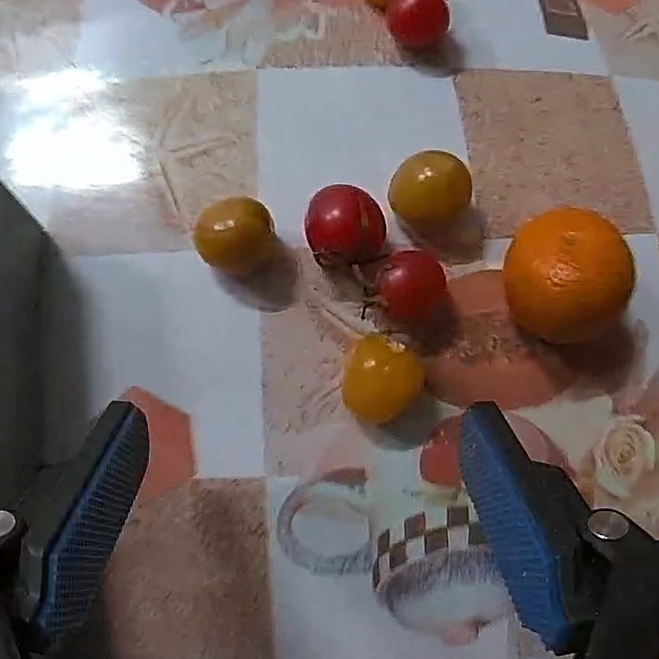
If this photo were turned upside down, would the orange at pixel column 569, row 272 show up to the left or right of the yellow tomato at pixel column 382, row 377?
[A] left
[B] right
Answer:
[A] left
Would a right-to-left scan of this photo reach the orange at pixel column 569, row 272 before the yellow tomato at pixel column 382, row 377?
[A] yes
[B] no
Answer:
[A] yes
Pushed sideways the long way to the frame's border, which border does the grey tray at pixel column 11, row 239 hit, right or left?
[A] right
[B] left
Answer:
[A] right
